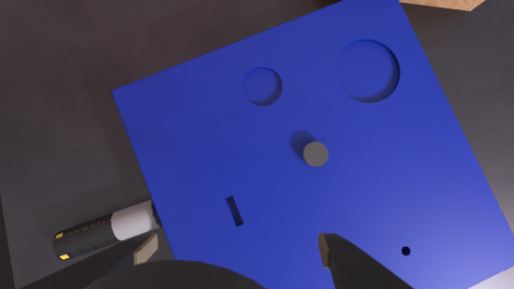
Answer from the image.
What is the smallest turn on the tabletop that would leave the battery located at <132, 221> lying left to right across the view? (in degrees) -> 19
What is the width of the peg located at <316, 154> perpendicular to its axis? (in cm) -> 1.7
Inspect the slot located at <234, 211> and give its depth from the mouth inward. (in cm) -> 0.7
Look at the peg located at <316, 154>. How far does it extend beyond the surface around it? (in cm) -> 0.8
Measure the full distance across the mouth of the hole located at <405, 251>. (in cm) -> 0.6
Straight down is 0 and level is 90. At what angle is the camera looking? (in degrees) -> 3
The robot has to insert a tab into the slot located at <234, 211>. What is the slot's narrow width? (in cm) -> 0.5
